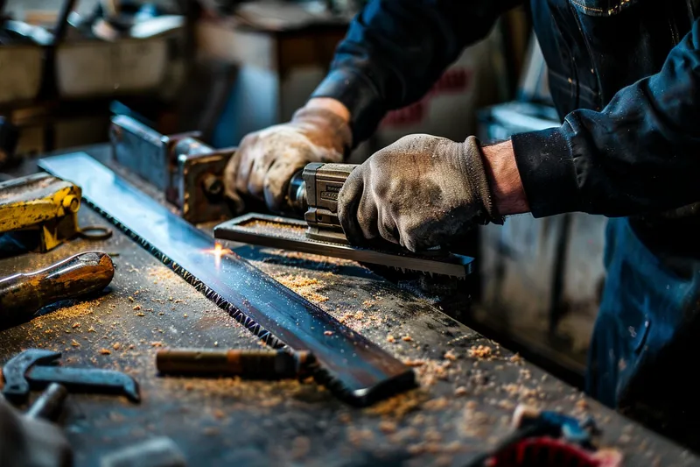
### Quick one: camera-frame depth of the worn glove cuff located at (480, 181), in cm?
The depth is 89.3 cm.

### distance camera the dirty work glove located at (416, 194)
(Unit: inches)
Maybe 35.5 in.

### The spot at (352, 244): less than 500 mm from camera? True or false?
false

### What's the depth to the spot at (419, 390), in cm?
Approximately 80.5 cm.

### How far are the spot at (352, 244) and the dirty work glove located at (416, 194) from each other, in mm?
107 mm

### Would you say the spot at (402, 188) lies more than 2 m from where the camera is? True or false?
false

